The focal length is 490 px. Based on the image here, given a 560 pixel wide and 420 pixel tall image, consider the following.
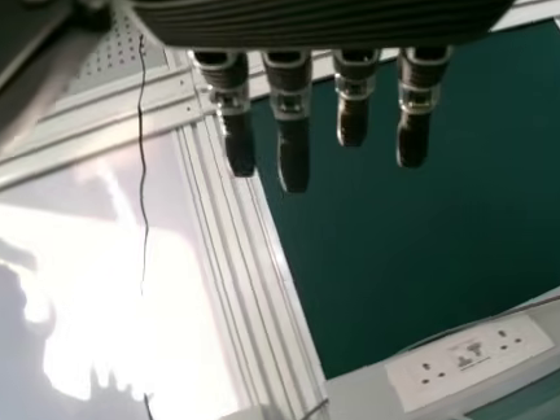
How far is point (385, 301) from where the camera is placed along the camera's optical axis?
2.303ft

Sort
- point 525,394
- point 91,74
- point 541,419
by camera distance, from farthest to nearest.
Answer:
point 91,74, point 525,394, point 541,419

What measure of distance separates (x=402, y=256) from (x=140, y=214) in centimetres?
41.8

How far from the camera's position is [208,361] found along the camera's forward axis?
2.307 ft

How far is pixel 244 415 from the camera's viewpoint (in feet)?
2.13

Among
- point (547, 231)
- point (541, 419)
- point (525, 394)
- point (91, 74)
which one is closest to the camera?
point (541, 419)

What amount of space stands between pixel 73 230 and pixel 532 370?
0.71 meters

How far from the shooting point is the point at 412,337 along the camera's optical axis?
0.68m

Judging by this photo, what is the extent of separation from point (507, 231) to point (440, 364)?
9.45 inches

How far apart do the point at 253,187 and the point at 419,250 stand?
278 mm

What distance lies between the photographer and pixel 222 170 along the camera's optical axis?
0.79 meters

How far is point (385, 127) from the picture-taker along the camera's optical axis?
774 mm

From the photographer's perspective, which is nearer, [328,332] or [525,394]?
[525,394]

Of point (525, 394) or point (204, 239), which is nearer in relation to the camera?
point (525, 394)

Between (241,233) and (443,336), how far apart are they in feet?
1.11

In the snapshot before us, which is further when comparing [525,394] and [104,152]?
[104,152]

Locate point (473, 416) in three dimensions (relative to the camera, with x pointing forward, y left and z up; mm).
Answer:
(534, -229, -253)

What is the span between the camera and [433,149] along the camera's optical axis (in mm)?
754

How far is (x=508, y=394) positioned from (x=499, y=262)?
0.713 ft

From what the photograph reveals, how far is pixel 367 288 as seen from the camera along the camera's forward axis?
28.00 inches

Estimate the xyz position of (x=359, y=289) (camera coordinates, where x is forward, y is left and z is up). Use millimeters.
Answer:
(712, -117, -119)

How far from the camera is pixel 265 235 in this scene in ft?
2.48

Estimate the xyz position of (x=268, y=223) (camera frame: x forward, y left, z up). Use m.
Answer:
(0.759, 0.018, -0.022)
